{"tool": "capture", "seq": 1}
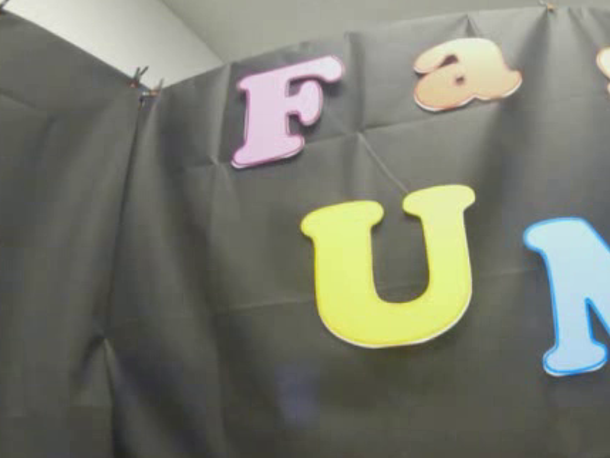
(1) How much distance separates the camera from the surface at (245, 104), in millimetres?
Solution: About 1216 millimeters
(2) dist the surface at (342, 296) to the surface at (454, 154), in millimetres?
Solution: About 412 millimeters
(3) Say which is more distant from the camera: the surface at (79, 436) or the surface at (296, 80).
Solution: The surface at (296, 80)
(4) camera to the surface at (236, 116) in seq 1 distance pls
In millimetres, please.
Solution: About 1207 millimeters
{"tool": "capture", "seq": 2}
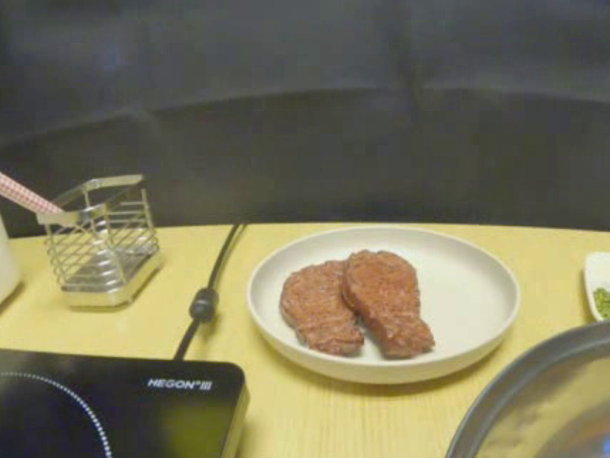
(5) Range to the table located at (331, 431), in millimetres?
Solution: About 241 millimeters
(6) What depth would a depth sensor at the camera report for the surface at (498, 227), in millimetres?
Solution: About 518 millimeters
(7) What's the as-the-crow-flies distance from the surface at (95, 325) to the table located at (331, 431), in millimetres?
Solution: About 251 millimeters
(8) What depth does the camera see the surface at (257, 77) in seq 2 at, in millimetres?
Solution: About 526 millimeters
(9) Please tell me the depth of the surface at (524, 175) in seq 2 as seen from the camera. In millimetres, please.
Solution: About 531 millimeters
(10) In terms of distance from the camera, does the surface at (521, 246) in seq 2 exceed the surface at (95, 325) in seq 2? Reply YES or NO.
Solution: YES
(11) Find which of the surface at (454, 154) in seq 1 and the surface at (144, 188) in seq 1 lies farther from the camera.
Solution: The surface at (144, 188) in seq 1
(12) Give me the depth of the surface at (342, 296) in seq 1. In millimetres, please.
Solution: About 869 millimeters
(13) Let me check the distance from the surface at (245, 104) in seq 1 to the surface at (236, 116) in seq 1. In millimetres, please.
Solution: About 45 millimeters
